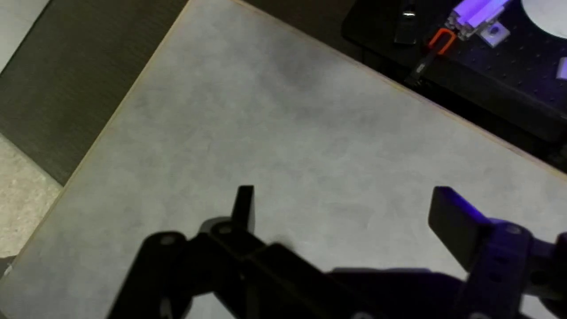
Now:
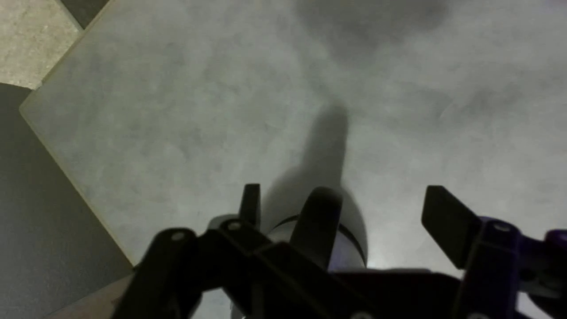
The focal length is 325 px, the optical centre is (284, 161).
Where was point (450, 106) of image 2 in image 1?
[372, 216]
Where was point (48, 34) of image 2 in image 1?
[15, 187]
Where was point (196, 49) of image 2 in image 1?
[148, 209]
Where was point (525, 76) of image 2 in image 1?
[421, 180]
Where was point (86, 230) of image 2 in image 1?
out of view
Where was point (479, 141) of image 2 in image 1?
[404, 240]
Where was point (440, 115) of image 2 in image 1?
[366, 225]
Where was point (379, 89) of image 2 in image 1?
[311, 213]
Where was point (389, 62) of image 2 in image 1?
[312, 189]
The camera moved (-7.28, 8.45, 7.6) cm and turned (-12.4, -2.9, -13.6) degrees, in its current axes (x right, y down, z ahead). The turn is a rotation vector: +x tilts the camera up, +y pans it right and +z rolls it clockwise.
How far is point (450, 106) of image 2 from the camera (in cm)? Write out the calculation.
Match in image 1: (372, 216)
Lens distortion: small
Corrected for the turn = (372, 216) rotated by (12.4, 2.9, 13.6) degrees = (381, 167)
Shift in x = 381 - 450 = -69 px
Pixels from centre = 381 - 284 = 97 px
Depth = (focal length * move right - pixels from centre * move ahead) / shift = (325 * (-7.28) - 97 * 7.6) / (-69) = (-2366 - 737.2) / (-69) = -3103.2 / (-69) = 45.0 cm
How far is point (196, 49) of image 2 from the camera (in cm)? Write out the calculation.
Match in image 1: (148, 209)
Lens distortion: small
Corrected for the turn = (148, 209) rotated by (12.4, 2.9, 13.6) degrees = (168, 108)
Shift in y = 108 - 49 = 59 px
Pixels from centre = 108 - 161 = -53 px
Depth = (focal length * move down - pixels from centre * move ahead) / shift = (325 * 8.45 - (-53) * 7.6) / 59 = (2746.25 - (-402.8)) / 59 = 3149.05 / 59 = 53.4 cm
